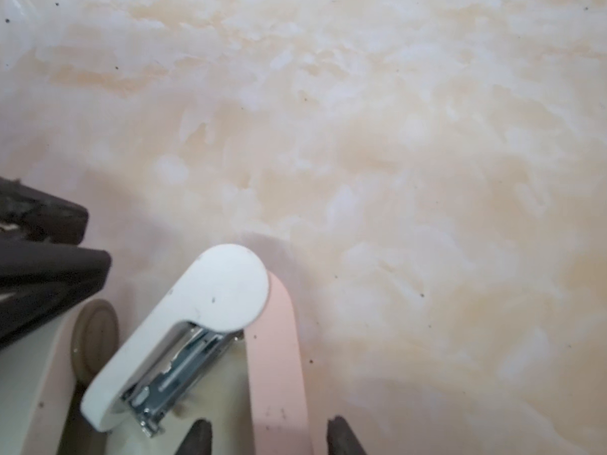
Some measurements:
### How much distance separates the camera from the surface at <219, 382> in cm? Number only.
11

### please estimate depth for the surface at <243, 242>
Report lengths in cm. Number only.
13

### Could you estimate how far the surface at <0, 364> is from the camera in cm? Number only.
8

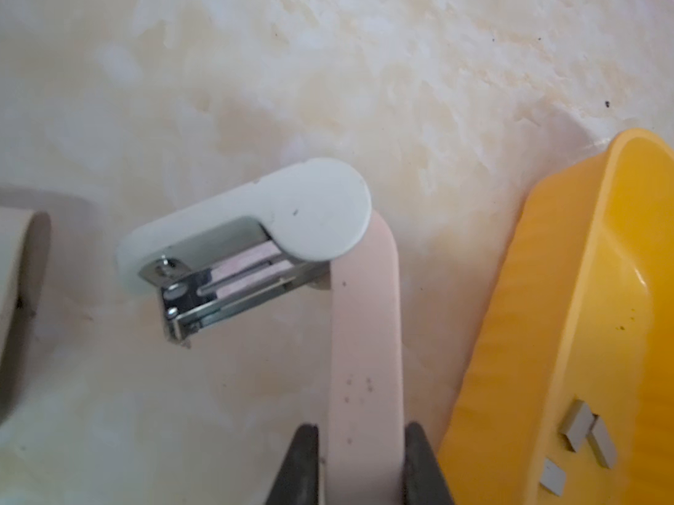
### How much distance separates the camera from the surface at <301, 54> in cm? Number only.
20

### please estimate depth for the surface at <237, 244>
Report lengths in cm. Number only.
10

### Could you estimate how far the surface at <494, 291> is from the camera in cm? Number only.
23

